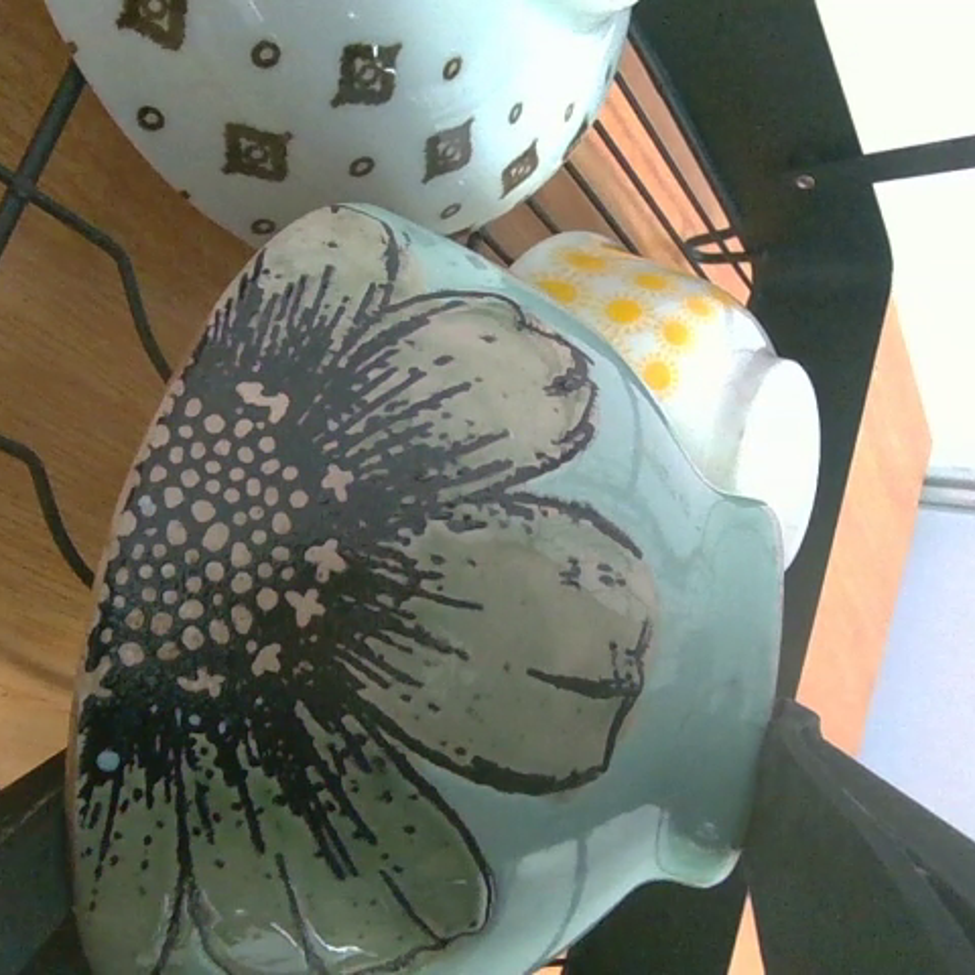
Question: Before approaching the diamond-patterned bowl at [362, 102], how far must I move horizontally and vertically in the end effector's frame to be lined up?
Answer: It's 12mm to the left and 71mm up in the gripper's frame.

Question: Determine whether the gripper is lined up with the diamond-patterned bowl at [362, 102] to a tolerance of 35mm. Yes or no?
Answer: no

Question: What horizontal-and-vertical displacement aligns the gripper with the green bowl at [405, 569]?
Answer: I'd say 4mm to the left and 32mm up.

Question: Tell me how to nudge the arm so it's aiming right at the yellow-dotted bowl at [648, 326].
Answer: Just 43mm to the right and 28mm up.

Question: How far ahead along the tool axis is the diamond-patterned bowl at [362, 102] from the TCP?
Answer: Around 53mm to go.

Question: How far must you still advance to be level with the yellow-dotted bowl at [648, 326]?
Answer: Around 95mm forward.

